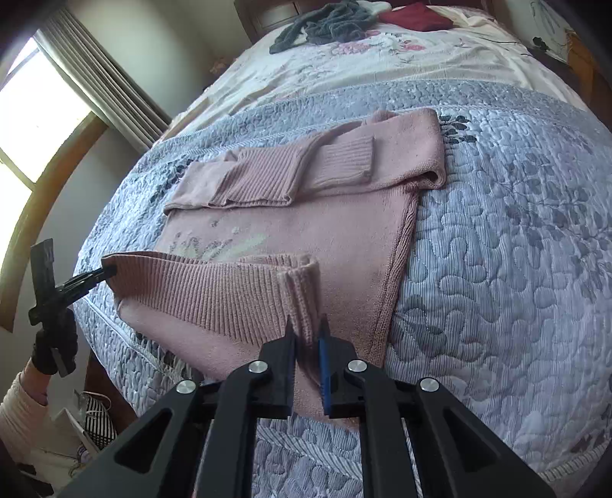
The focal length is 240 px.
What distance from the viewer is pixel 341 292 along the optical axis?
8.19 inches

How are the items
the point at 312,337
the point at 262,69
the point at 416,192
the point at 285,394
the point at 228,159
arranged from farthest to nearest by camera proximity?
the point at 262,69
the point at 228,159
the point at 416,192
the point at 312,337
the point at 285,394

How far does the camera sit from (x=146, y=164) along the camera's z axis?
2.276 feet

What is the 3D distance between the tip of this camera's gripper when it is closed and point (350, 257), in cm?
10.9

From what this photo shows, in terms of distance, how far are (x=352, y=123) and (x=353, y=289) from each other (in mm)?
289

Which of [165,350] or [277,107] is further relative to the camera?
[277,107]

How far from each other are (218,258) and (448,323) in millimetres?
282

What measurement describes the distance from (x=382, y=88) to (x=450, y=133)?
0.813ft

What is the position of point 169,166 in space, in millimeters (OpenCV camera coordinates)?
(-409, -282, 575)

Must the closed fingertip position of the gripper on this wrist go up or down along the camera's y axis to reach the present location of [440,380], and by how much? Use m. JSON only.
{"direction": "down", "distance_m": 0.054}

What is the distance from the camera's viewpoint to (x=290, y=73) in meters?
0.635

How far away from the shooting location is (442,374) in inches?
5.56

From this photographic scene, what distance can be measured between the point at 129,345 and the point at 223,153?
0.457m

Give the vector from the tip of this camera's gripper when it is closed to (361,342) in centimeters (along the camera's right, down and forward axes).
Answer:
(4.4, 2.9, 4.8)

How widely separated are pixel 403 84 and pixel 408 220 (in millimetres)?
396

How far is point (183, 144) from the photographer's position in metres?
0.665

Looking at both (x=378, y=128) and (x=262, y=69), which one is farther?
(x=262, y=69)

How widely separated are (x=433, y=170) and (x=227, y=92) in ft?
3.056

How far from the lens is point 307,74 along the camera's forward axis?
591 millimetres

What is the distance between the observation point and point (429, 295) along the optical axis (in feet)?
0.564

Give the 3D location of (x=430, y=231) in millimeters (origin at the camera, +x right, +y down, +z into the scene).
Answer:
(116, -27, 196)

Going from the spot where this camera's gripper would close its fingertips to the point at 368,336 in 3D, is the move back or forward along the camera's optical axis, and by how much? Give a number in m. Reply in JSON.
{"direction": "forward", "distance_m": 0.047}

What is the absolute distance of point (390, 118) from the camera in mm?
284

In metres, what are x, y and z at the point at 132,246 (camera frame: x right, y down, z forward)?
(-0.404, -0.032, 0.438)

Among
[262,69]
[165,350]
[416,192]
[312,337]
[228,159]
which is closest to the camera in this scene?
[312,337]

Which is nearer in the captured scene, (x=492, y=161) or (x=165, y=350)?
(x=492, y=161)

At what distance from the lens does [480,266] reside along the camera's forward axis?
0.535ft
